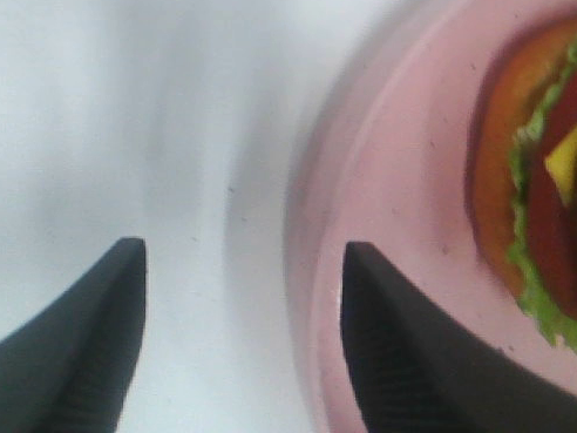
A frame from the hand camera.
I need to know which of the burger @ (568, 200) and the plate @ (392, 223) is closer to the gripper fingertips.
the plate
